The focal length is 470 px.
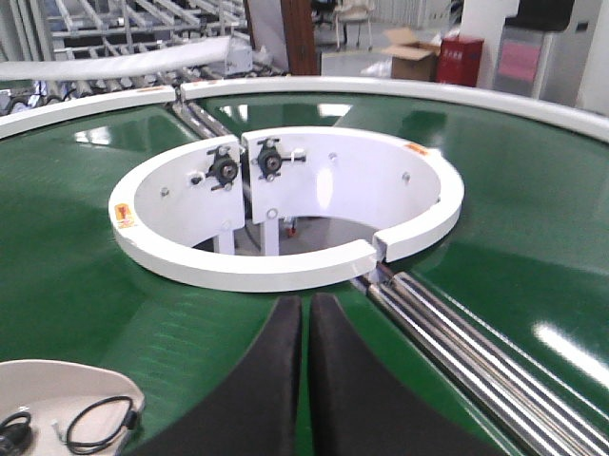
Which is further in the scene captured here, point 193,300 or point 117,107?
point 117,107

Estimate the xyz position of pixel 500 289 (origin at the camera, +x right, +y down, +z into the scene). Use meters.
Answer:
(0.271, 0.107, 0.658)

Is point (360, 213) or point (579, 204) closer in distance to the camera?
point (579, 204)

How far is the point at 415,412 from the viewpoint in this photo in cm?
6.9

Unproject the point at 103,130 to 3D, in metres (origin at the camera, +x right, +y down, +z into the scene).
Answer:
(-0.533, -0.218, 1.257)

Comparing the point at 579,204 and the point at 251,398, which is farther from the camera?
the point at 579,204

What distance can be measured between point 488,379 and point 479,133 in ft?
2.806

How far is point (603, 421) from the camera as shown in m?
0.469

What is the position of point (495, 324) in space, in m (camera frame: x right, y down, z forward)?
(0.239, 0.141, 0.595)

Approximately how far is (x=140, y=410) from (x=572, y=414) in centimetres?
43.2

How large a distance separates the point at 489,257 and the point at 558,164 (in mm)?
452

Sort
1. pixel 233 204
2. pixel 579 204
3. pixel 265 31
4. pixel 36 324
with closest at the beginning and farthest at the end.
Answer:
pixel 36 324, pixel 579 204, pixel 233 204, pixel 265 31

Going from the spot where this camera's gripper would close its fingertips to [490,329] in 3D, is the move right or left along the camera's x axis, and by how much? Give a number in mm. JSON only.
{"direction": "right", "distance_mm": 230}

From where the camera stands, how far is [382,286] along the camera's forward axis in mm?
662

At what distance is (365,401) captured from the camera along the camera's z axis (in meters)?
0.071

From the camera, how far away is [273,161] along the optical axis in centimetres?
111.8

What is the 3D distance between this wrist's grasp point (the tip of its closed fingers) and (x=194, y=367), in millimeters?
450

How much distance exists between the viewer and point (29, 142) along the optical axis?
46.43 inches

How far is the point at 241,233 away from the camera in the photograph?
1.198 m

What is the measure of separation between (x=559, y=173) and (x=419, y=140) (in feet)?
1.082

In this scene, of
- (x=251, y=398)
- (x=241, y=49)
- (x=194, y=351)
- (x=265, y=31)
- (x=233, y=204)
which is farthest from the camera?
(x=265, y=31)

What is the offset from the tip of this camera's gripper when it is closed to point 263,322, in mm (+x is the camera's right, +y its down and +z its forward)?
(-52, 108, 469)

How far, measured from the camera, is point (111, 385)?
19.14 inches

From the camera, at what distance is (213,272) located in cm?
63.0

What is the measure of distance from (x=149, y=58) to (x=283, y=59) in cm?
56.0

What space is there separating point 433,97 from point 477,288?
995mm

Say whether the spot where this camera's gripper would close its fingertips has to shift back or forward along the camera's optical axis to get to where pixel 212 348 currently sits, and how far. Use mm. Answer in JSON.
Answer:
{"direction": "forward", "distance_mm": 433}
